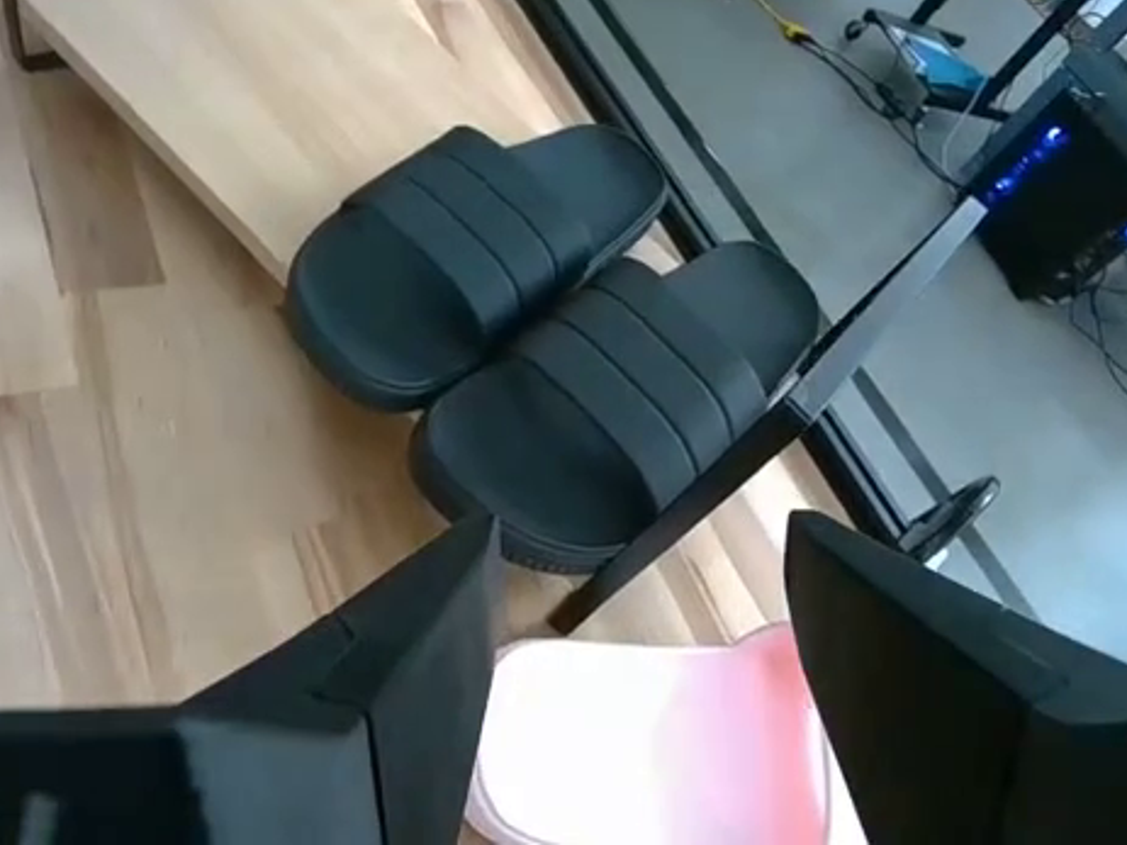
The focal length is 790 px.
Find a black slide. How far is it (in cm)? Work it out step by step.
Location: (458, 244)
Edge pixels: (405, 162), (529, 318)
Span in pixels = √((529 - 405)² + (318 - 162)²) = 199 px
Real span ≈ 8.8 cm
Depth = focal length · real span / span in pixels = 790 · 8.8 / 199 = 34.9 cm
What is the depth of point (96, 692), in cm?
26.9
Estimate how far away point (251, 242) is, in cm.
35.1
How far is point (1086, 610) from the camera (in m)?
1.922
